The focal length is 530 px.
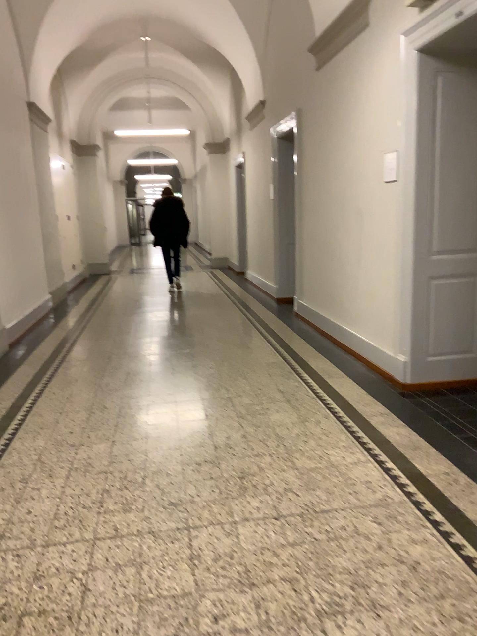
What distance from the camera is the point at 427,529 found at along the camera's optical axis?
2.22m

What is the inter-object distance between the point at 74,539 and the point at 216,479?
75 cm

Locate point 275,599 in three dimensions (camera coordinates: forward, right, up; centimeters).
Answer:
(185, 13, -101)

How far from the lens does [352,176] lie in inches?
181

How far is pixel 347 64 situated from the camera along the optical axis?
180 inches

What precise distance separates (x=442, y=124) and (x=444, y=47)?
1.56 feet

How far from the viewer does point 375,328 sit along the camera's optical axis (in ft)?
14.7

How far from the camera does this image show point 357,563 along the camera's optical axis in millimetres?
2014

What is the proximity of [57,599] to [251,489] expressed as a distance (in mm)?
1004

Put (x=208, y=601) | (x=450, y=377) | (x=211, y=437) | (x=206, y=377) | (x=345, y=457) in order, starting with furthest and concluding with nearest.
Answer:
(x=206, y=377)
(x=450, y=377)
(x=211, y=437)
(x=345, y=457)
(x=208, y=601)

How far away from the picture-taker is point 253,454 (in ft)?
9.71

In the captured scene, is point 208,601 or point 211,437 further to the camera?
point 211,437

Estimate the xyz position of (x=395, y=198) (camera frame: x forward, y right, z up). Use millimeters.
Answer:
(3830, 1141, 813)

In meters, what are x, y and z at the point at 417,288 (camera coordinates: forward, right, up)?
(3.77, 1.28, 0.16)

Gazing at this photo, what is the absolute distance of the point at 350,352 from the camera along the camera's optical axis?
4836 mm

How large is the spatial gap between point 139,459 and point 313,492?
994mm

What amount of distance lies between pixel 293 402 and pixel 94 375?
175 cm

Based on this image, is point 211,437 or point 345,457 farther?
point 211,437

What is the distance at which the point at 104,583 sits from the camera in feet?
6.41

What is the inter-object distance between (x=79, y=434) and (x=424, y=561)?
2.14 m

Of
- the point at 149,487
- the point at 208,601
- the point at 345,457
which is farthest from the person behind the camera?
the point at 345,457

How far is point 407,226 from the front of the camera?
12.2ft

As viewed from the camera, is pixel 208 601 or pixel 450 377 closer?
pixel 208 601
